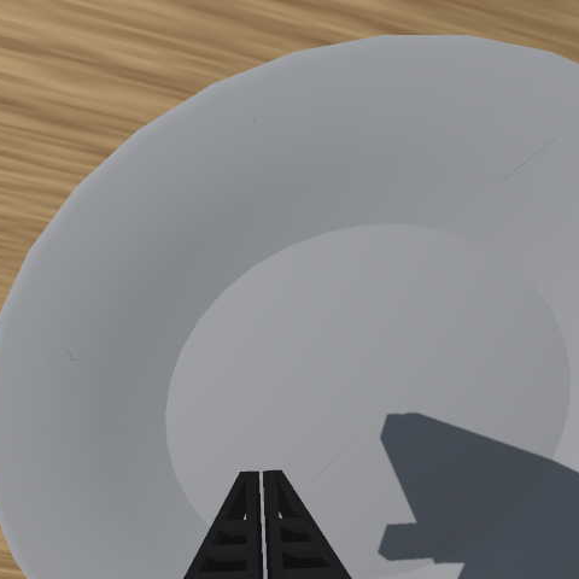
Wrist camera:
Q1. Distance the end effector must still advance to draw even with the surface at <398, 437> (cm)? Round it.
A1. 5

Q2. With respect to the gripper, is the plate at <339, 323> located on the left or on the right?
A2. right

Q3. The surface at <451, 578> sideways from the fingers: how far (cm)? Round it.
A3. right: 7

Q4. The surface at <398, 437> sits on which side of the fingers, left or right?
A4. right

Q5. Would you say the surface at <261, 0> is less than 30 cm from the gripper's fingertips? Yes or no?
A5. Yes

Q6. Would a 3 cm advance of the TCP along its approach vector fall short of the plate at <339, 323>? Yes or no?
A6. Yes

